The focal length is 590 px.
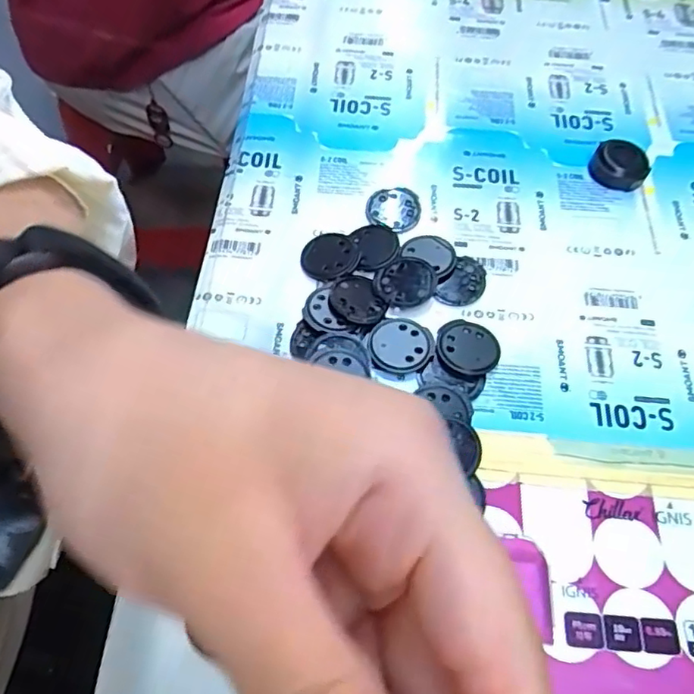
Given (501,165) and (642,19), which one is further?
(642,19)

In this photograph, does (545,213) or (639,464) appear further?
(545,213)

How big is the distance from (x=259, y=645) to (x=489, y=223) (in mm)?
279

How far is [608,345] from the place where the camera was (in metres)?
0.29

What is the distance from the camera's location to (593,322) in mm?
290

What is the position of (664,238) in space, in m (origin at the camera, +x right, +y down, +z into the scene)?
(0.174, -0.059, 0.321)

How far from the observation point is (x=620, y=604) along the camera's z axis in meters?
0.23

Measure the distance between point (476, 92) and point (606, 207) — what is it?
0.372 ft

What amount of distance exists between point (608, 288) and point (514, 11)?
23.3 cm

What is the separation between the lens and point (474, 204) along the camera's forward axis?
1.076 feet

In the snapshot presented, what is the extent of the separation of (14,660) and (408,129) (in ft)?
1.11

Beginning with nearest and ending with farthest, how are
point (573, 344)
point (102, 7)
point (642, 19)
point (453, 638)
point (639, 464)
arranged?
point (453, 638) < point (639, 464) < point (573, 344) < point (642, 19) < point (102, 7)

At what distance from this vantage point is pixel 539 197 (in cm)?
32.9

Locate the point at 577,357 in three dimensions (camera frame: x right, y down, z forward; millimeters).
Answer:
(111, 5, 283)

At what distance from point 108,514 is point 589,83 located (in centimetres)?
39.5

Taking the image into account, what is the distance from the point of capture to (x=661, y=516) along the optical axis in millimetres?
248

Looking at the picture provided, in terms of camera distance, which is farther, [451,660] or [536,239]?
[536,239]

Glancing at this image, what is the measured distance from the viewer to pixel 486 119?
1.183ft

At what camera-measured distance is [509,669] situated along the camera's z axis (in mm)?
87

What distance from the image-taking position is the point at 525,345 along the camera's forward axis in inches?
11.20

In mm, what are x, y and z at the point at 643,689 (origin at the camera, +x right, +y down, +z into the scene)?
(110, 127, 218)

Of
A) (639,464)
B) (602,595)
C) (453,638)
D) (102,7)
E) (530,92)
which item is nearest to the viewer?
(453,638)

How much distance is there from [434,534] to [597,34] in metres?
0.42
